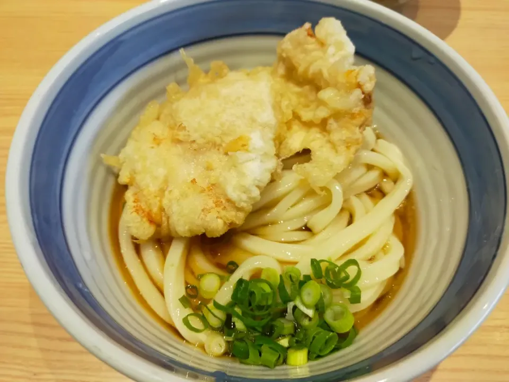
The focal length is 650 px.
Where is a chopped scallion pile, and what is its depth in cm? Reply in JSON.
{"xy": [279, 313], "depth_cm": 24.3}
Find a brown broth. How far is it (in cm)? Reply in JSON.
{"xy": [225, 251], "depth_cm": 27.0}
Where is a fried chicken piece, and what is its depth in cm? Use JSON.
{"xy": [243, 135], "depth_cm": 24.0}
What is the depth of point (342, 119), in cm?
25.1
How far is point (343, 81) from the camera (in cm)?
24.4
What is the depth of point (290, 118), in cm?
25.7
